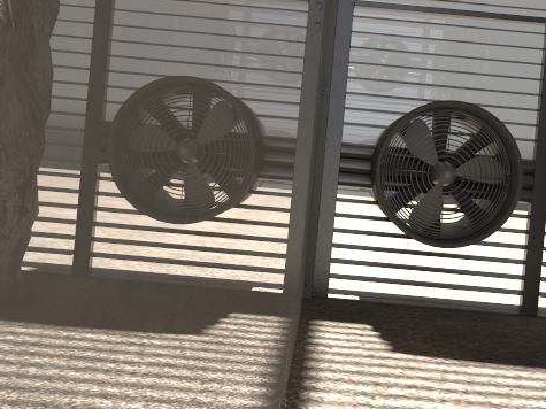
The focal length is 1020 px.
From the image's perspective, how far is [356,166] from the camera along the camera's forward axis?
12.3 m

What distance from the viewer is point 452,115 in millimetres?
11234

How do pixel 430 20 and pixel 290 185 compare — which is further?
pixel 430 20

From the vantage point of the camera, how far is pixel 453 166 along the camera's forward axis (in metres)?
11.9

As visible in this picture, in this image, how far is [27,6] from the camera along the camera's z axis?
1.59ft

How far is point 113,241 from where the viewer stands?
735 millimetres

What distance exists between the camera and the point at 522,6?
482 inches

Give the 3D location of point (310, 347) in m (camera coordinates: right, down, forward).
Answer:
(0.34, 1.27, 9.09)

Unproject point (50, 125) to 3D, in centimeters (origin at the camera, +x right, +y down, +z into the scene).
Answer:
(-12, -4, 54)

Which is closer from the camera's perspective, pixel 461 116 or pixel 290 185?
pixel 290 185

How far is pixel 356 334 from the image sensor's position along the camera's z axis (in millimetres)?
9941

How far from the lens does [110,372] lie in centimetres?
77

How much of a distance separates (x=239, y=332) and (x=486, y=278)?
10.7 metres

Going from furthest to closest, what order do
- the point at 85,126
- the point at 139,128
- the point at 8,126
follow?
the point at 139,128
the point at 85,126
the point at 8,126

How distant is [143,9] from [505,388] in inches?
301

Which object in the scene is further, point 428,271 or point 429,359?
point 428,271

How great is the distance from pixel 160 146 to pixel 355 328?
959cm

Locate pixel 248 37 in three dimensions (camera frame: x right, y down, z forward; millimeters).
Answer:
(-39, -270, 1646)

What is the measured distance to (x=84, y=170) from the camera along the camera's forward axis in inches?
24.8

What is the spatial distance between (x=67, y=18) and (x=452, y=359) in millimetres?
8808

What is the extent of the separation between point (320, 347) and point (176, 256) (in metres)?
8.17

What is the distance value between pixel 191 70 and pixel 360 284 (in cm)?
1157

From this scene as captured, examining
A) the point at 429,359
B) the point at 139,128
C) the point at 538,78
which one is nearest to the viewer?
the point at 139,128
